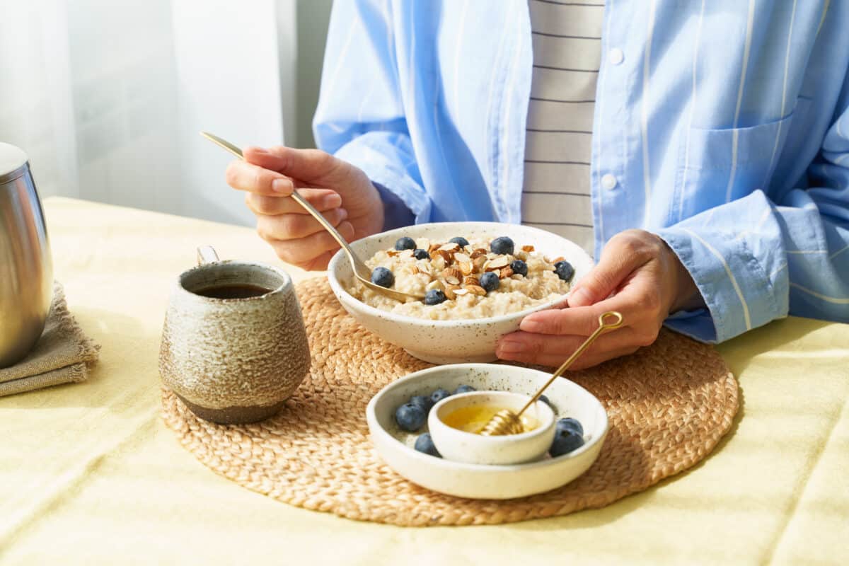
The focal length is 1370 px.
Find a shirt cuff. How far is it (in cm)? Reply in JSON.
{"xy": [721, 286], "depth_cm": 97.2}
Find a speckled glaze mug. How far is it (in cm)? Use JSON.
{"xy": [233, 341], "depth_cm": 81.6}
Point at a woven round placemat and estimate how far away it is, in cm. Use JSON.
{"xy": [361, 486], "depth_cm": 79.1}
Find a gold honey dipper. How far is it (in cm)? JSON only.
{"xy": [514, 419], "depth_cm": 79.3}
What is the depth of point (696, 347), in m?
0.968
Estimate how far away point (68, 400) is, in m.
0.887
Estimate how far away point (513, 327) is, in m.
0.894
